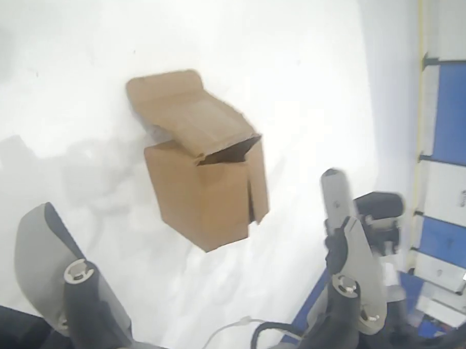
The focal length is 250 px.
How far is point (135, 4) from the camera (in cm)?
18.6
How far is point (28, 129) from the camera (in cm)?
17.0
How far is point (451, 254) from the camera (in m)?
3.99
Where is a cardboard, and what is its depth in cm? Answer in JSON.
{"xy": [208, 178], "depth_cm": 17.7}
